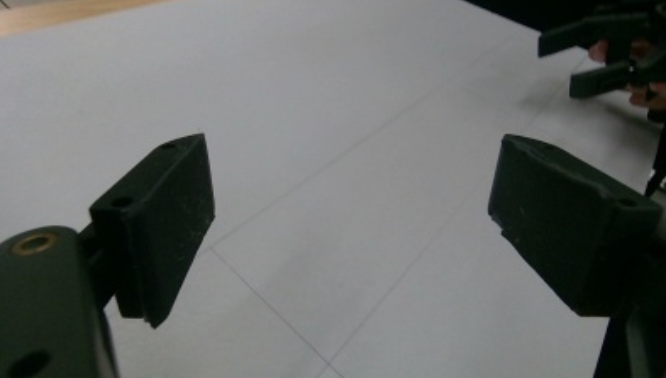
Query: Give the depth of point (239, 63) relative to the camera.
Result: around 346 mm
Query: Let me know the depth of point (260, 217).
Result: around 228 mm
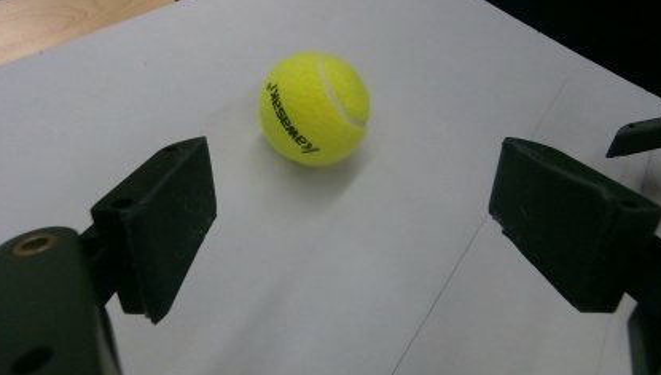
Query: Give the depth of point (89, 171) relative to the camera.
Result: around 197 mm
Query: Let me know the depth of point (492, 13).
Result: around 396 mm
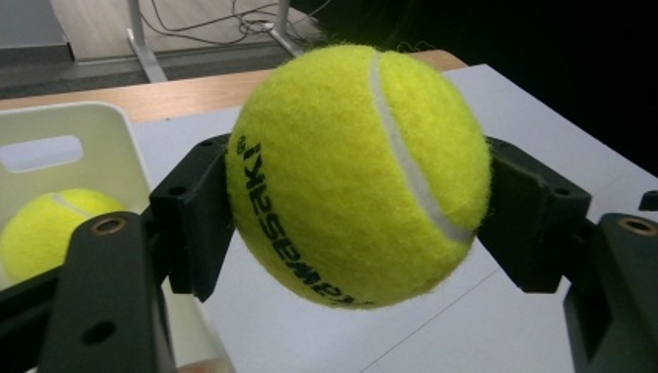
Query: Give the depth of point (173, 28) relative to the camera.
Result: around 1859 mm
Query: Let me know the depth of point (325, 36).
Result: around 2202 mm
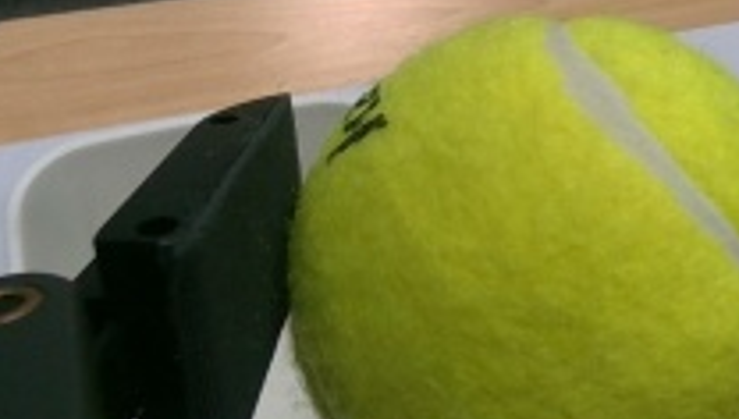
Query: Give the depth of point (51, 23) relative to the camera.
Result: around 413 mm
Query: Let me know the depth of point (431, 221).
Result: around 69 mm
